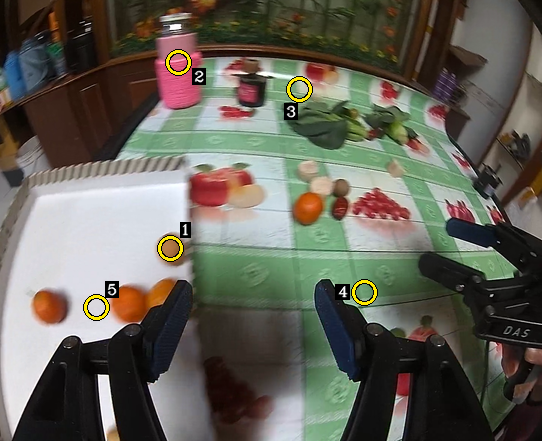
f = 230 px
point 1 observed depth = 17.3 centimeters
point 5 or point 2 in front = Point 5
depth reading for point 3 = 47.7 centimeters
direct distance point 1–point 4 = 17.8 centimeters
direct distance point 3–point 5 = 54.9 centimeters
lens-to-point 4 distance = 19.9 centimeters
